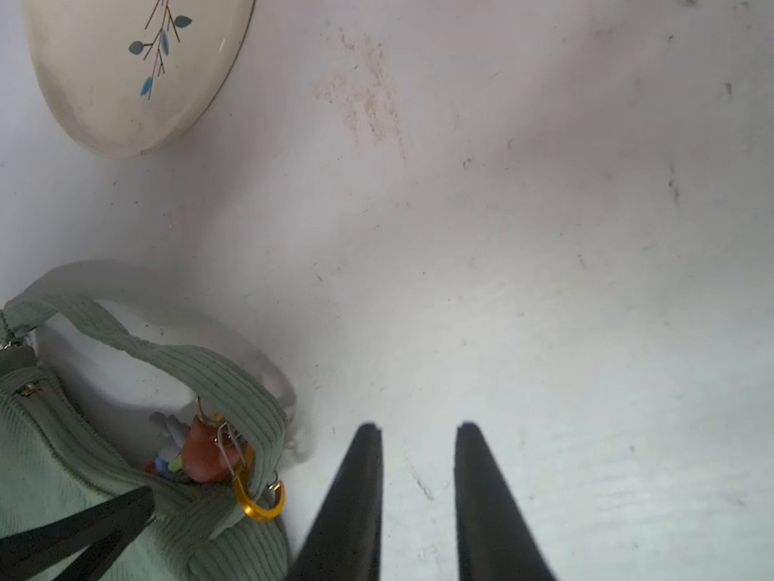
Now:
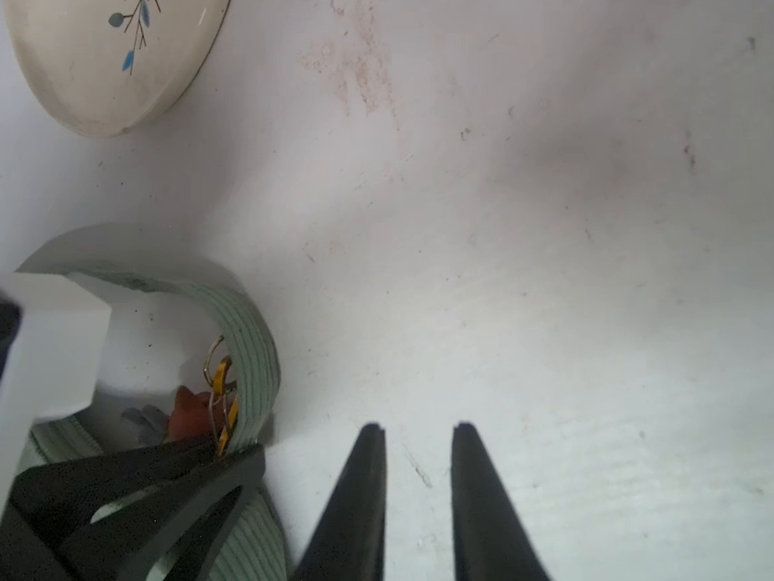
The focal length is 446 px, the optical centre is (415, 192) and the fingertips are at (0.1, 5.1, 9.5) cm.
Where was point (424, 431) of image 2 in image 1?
[426, 445]
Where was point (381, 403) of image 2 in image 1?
[384, 418]
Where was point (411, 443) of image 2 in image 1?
[413, 456]
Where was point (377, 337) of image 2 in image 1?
[381, 354]
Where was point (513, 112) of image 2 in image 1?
[512, 144]
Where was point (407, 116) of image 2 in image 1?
[412, 145]
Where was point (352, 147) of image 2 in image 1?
[361, 173]
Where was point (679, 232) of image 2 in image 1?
[665, 258]
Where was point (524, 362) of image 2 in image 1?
[521, 379]
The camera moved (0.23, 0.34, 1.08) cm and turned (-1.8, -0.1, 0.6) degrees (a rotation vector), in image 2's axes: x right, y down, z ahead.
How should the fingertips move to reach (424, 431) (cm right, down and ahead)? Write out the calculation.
Match in image 1: (426, 445)
Lens distortion: small
Corrected for the turn = (426, 445) rotated by (1.8, 0.1, -0.6) degrees = (429, 427)
Disparity in x = 429 - 424 = 5 px, too small to triangulate
Depth by eye ≈ 17.0 cm
Right of the camera ≈ 0.3 cm
Down from the camera ≈ 8.5 cm
From the fingertips = (right, down, depth) - fingertips = (0.3, 8.5, 17.0) - (0.1, 5.1, 9.5) = (0.2, 3.4, 7.5) cm
If I closed now, would that point be between the fingertips? no
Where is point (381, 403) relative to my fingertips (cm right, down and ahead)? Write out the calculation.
Match in image 1: (384, 418)
Lens distortion: small
Corrected for the turn = (384, 418) rotated by (1.8, 0.1, -0.6) degrees = (388, 401)
Disparity in x = 388 - 381 = 7 px, too small to triangulate
Depth by eye ≈ 17.8 cm
Right of the camera ≈ -1.4 cm
Down from the camera ≈ 7.9 cm
From the fingertips = (right, down, depth) - fingertips = (-1.4, 7.9, 17.8) - (0.1, 5.1, 9.5) = (-1.5, 2.8, 8.3) cm
If I closed now, would that point be between the fingertips? no
